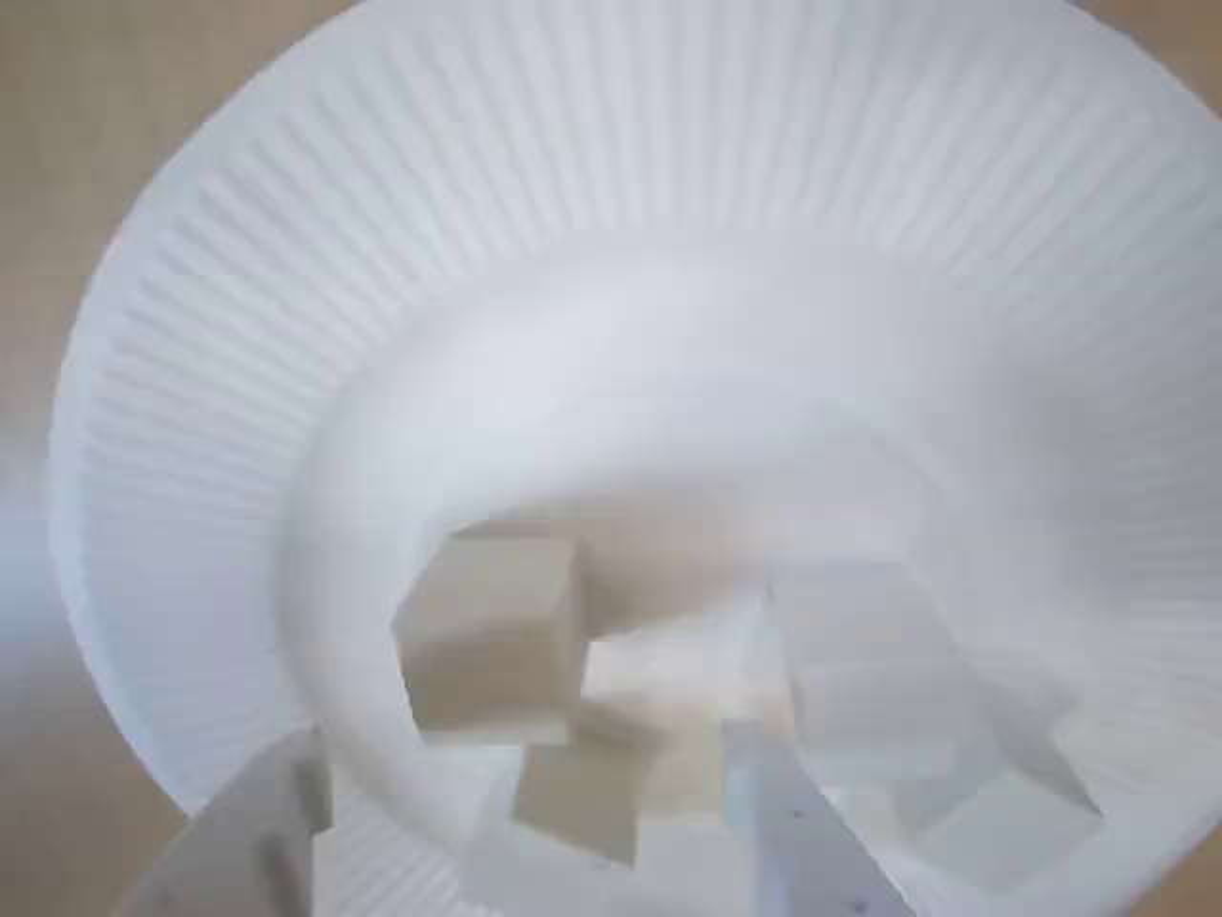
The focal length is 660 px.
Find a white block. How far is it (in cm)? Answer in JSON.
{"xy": [489, 631], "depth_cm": 8.5}
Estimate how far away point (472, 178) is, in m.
0.085
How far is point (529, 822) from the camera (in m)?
0.101
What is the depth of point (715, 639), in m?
0.113
